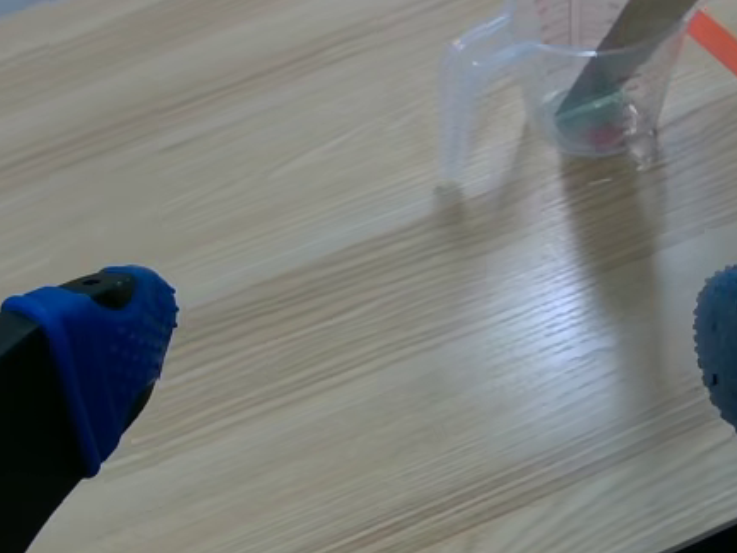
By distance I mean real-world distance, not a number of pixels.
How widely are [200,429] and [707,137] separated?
314 mm

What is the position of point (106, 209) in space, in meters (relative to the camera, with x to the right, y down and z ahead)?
(-0.169, -0.044, 0.437)

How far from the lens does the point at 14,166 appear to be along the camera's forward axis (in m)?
0.481

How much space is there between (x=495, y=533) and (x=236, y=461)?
12.5 cm

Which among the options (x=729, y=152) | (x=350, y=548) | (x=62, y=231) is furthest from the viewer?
(x=62, y=231)

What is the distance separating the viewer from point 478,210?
14.68 inches

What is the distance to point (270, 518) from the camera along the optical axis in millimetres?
302

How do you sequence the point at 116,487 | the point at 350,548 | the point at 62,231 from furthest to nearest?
1. the point at 62,231
2. the point at 116,487
3. the point at 350,548

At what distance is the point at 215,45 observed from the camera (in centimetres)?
51.4

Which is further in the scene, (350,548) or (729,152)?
(729,152)

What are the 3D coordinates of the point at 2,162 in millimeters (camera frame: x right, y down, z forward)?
(-264, -82, 486)

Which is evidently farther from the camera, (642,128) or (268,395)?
(642,128)

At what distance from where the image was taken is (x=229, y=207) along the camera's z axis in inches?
16.33

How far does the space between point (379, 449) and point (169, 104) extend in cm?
30.6

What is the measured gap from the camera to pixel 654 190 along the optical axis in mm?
355

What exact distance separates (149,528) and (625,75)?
12.16 inches

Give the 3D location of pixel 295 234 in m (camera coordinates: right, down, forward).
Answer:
(-0.042, -0.024, 0.391)

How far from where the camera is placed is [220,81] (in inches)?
19.16

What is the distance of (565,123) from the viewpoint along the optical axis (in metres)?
0.351

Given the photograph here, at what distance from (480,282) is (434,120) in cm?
12.5

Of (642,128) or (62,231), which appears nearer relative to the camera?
(642,128)

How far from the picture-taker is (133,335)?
0.101 m
